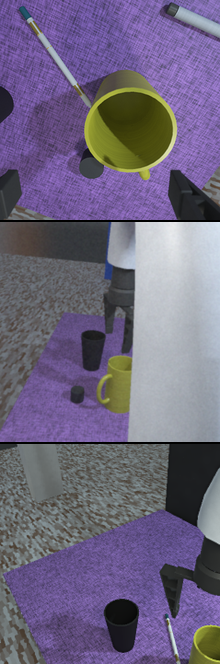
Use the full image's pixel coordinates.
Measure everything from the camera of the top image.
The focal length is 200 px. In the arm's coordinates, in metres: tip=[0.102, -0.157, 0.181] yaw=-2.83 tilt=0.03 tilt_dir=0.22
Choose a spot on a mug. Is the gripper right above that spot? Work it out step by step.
Mug: at (129, 124)
Where the gripper would land: (107, 106)
Offset right in the image ≈ 0.029 m
Offset up in the image ≈ -0.020 m
Image right, in the arm's axes = (cos(yaw), sin(yaw)) = (cos(-2.83), sin(-2.83)) = (-0.952, -0.307)
Image up, in the arm's axes = (-sin(yaw), cos(yaw)) = (0.307, -0.952)
Move = offset right · image right + offset up · image up = 0.029 · (-0.952, -0.307) + (-0.020) · (0.307, -0.952) = (-0.034, 0.010) m
Target = tip + move = (0.102, -0.157) + (-0.034, 0.010) = (0.068, -0.147) m
Distance to move = √((-0.034)² + 0.010²) = 0.035 m
Lined up (within 0.02 m)? 0.035 ≥ 0.02, so no
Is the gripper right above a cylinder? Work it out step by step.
Cylinder: at (90, 166)
Where the gripper would land: (107, 106)
Offset right in the image ≈ -0.021 m
Offset up in the image ≈ -0.076 m
Image right, in the arm's axes = (cos(yaw), sin(yaw)) = (cos(-2.83), sin(-2.83)) = (-0.952, -0.307)
Image up, in the arm's axes = (-sin(yaw), cos(yaw)) = (0.307, -0.952)
Move = offset right · image right + offset up · image up = -0.021 · (-0.952, -0.307) + (-0.076) · (0.307, -0.952) = (-0.003, 0.079) m
Target = tip + move = (0.102, -0.157) + (-0.003, 0.079) = (0.099, -0.078) m
Distance to move = √((-0.003)² + 0.079²) = 0.079 m
Lined up (within 0.02 m)? 0.079 ≥ 0.02, so no
